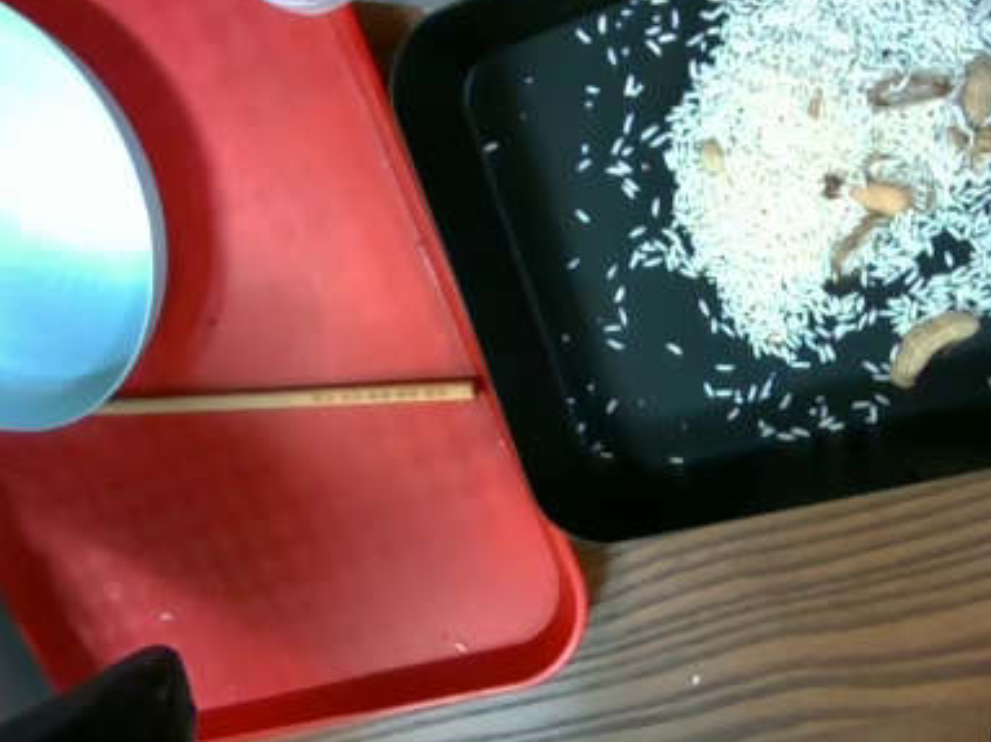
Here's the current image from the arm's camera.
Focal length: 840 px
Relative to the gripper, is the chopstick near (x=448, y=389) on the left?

Yes.

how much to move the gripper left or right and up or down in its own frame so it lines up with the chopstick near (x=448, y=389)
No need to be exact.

6cm to the left, 7cm down.

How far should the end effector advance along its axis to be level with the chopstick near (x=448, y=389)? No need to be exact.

Around 23cm.

